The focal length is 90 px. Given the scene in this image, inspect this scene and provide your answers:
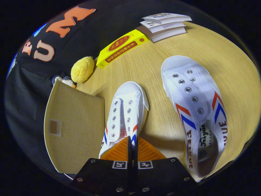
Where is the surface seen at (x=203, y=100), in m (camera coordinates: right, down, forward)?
(0.095, 0.003, 0.087)

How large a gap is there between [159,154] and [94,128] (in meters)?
0.17

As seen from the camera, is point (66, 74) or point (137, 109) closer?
point (137, 109)

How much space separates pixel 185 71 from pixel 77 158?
0.918 feet

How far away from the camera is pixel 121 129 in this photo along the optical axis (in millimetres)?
149

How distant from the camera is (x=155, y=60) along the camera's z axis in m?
0.22

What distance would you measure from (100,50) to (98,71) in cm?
36.9

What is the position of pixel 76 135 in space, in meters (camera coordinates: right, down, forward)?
(-0.119, 0.090, 0.151)

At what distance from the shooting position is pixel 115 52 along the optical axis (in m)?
0.34

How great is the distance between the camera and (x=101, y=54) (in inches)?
16.51

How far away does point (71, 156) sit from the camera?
0.11 metres

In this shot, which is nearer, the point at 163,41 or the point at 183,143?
the point at 183,143

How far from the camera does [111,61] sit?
0.38 m

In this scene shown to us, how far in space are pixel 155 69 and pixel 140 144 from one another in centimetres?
19.2

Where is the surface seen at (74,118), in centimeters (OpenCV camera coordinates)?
(-12.6, 5.3, 16.9)

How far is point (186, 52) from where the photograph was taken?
0.17 m

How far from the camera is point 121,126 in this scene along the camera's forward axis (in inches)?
5.99

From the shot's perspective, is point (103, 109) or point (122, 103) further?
point (103, 109)

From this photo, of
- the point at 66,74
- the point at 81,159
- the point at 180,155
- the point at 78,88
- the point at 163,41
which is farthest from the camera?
the point at 66,74

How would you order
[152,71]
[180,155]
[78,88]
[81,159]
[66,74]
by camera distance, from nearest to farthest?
[180,155], [81,159], [152,71], [78,88], [66,74]

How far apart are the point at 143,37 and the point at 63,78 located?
646mm

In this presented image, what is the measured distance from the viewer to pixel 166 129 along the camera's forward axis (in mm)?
134

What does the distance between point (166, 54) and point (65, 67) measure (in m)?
0.99
